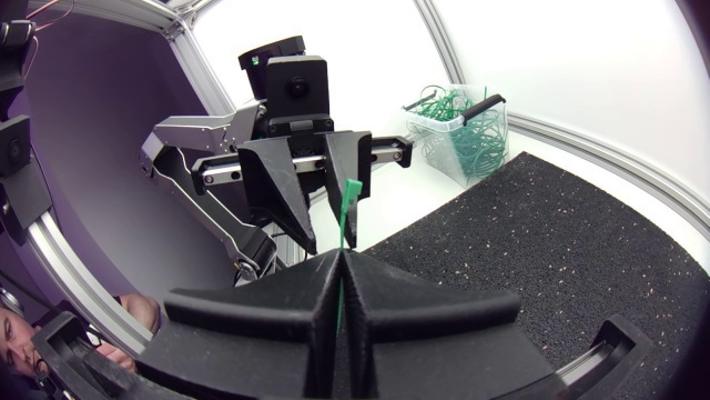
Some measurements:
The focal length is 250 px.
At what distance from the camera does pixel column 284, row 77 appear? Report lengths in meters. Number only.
0.165
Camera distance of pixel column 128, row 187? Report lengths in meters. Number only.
1.266
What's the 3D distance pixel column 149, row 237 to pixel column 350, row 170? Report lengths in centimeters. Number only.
179.7
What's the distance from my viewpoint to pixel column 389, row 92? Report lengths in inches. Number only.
30.3
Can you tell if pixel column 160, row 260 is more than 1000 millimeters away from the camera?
yes
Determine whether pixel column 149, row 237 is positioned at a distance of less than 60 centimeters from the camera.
no
